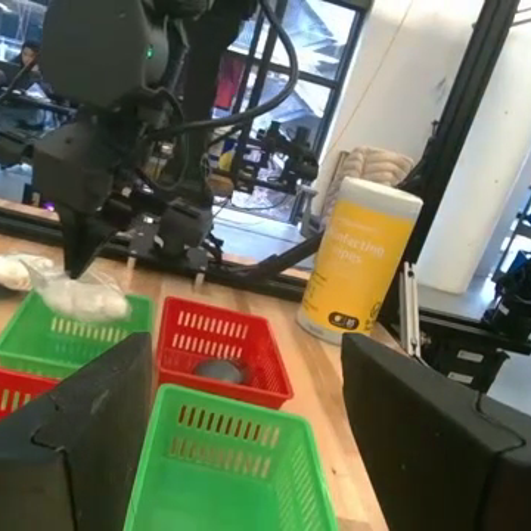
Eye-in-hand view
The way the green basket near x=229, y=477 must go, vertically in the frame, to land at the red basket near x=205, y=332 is up.
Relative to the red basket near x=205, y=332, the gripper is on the right.
